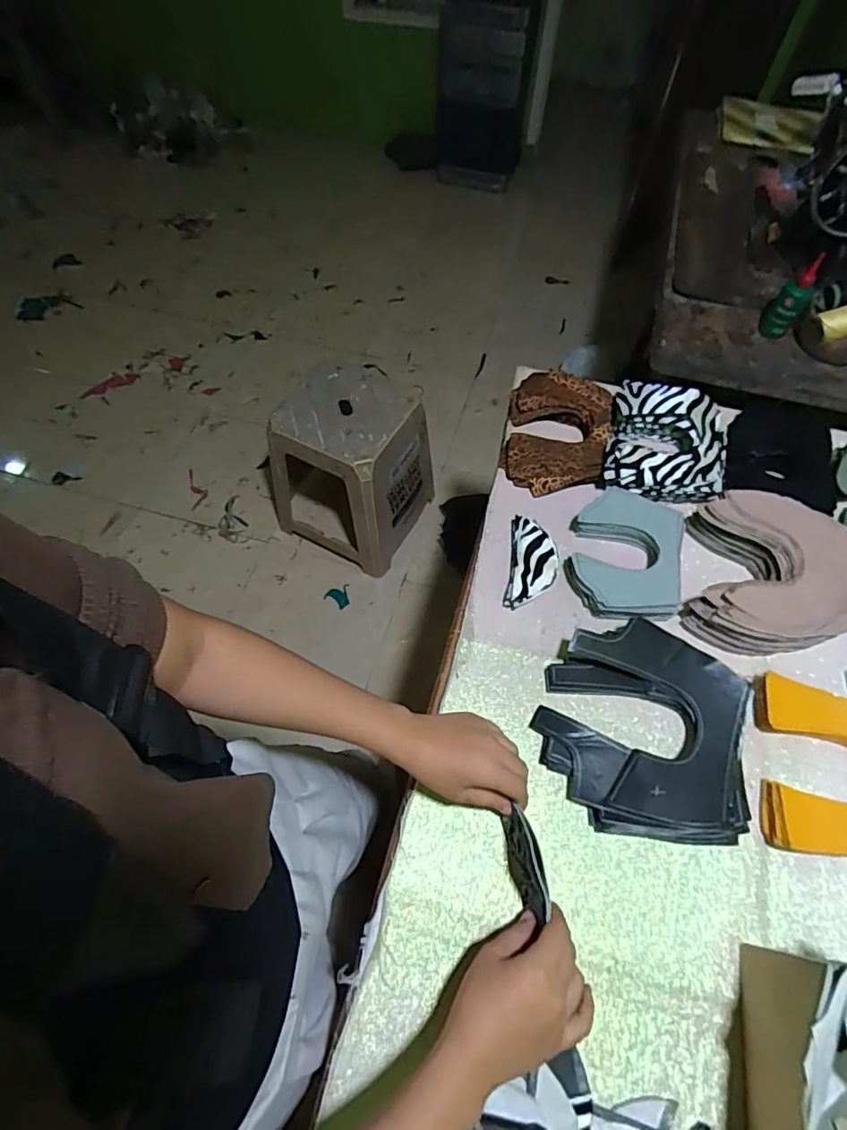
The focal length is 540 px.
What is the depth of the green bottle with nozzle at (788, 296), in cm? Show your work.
Endpoints: (825, 253), (763, 337)
Real size ≈ 15.5 cm
Size in the image = sqrt((825 - 763)^2 + (337 - 253)^2) = 104 px
Distance = focal length * real size / size in the image = 540 * 15.5 / 104 = 80.5 cm
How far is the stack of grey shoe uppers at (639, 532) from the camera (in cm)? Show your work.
Endpoints: (614, 488), (614, 617)
Real size ≈ 14.9 cm
Size in the image = 617 - 488 = 129 px
Distance = focal length * real size / size in the image = 540 * 14.9 / 129 = 62.4 cm
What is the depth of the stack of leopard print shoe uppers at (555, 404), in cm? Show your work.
Endpoints: (550, 371), (550, 494)
Real size ≈ 16.4 cm
Size in the image = 494 - 371 = 123 px
Distance = focal length * real size / size in the image = 540 * 16.4 / 123 = 72.0 cm
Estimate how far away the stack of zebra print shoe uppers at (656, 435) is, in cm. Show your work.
Endpoints: (606, 445), (727, 445)
Real size ≈ 15.4 cm
Size in the image = 727 - 606 = 121 px
Distance = focal length * real size / size in the image = 540 * 15.4 / 121 = 68.7 cm
